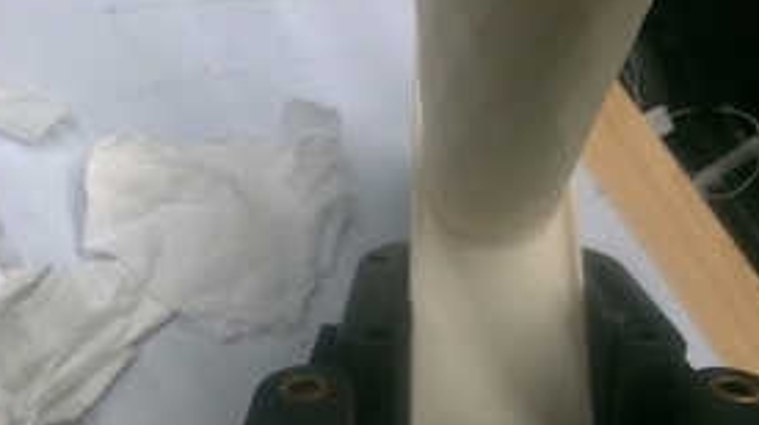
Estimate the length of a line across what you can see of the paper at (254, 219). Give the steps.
Actual span ≈ 7.5 cm
Opposite edges: (83, 239), (350, 209)
Span in pixels = sqrt((350 - 83)^2 + (239 - 209)^2) = 269 px
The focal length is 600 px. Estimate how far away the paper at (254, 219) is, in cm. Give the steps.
Distance from the camera = focal length * actual span / span in pixels = 600 * 7.5 / 269 = 16.7 cm
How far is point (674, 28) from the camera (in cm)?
154.6
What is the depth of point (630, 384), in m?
0.08
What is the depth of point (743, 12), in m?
1.38
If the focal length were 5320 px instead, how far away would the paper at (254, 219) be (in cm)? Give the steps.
Distance from the camera = focal length * actual span / span in pixels = 5320 * 7.5 / 269 = 148.3 cm
